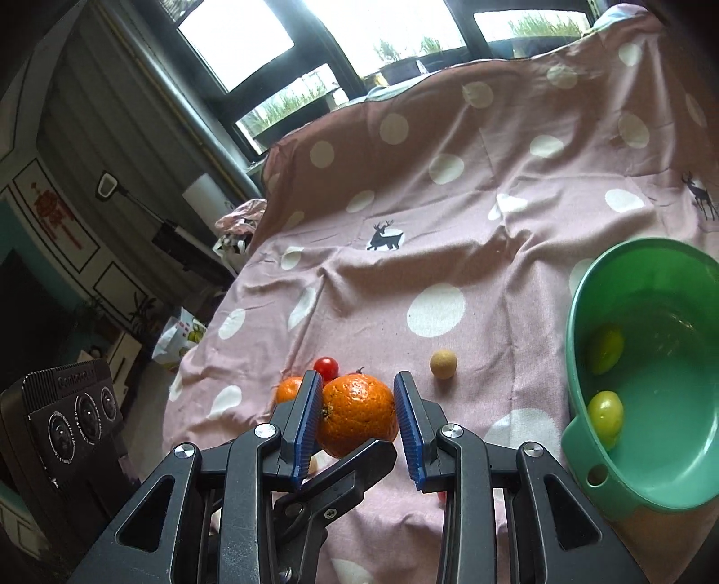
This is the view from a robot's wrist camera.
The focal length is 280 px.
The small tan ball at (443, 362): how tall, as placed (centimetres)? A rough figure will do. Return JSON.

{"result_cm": 2}

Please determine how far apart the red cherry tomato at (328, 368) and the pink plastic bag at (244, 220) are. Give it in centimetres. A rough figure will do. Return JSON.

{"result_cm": 66}

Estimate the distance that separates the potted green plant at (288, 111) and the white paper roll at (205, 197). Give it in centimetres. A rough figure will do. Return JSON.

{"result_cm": 60}

